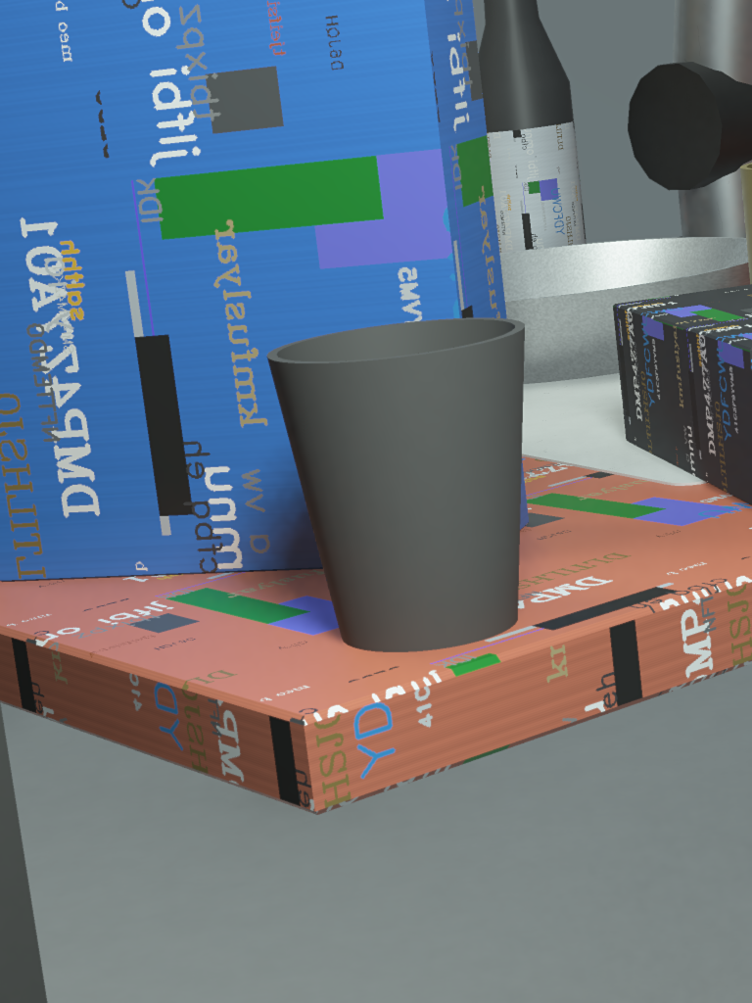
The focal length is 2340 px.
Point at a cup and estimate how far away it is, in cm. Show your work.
Pixel: (411, 475)
Endpoints: (305, 498), (520, 475)
Apparent span = sqrt((520 - 305)^2 + (498 - 475)^2) = 216 px
Physical span ≈ 6.5 cm
Distance = focal length * physical span / apparent span = 2340 * 6.5 / 216 = 70.4 cm
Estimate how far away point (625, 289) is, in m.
1.137
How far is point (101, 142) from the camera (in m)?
0.812
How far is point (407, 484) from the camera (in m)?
0.683
